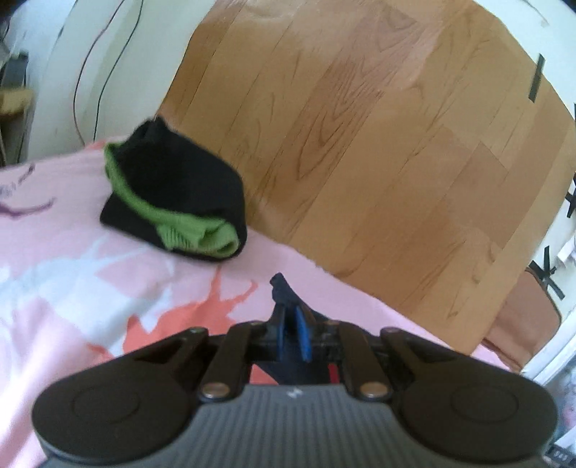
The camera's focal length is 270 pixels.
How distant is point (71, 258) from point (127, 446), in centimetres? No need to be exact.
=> Close to 21 cm.
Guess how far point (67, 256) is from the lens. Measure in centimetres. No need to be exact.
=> I'd estimate 17 cm.
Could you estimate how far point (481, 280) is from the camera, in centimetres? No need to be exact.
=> I'd say 43 cm.
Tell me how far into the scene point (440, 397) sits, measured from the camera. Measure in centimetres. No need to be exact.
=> Its depth is about 5 cm.
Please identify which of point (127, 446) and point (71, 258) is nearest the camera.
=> Point (127, 446).
